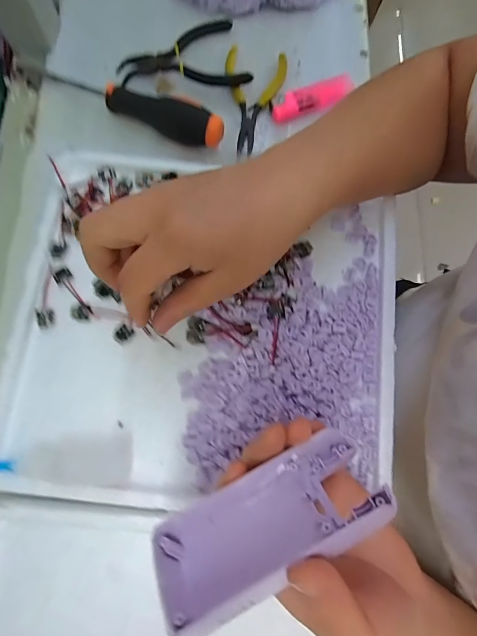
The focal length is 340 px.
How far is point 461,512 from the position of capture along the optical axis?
0.183 meters

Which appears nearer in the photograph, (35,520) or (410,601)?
(410,601)

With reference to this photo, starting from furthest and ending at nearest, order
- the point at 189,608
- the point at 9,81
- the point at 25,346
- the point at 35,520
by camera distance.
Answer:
the point at 9,81
the point at 25,346
the point at 35,520
the point at 189,608

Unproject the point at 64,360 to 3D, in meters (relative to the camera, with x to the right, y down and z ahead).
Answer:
(-0.125, 0.031, 0.243)

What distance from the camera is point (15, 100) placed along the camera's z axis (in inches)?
12.33

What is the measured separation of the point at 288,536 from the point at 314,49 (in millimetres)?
403

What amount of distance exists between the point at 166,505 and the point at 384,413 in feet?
0.526

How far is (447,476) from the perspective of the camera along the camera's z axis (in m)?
0.191

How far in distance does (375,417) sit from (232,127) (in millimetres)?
271

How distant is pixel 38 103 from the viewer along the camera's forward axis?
0.305m

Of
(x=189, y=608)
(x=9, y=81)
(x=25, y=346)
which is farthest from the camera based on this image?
(x=9, y=81)

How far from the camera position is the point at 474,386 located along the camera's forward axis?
180 mm

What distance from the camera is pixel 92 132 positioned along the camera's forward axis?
29.6 centimetres

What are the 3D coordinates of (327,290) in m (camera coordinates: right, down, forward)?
(0.069, -0.021, 0.260)

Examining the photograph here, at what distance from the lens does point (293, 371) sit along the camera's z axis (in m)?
0.241

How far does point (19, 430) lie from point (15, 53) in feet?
1.111

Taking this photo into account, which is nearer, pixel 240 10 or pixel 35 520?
pixel 35 520

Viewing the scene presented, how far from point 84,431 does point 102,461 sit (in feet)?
0.077

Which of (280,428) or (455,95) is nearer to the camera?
(280,428)

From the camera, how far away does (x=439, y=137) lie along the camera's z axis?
0.245 meters

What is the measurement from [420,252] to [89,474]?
112.9 cm

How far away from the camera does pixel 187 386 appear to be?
0.241 m

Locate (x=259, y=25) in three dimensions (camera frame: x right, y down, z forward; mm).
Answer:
(20, -281, 326)
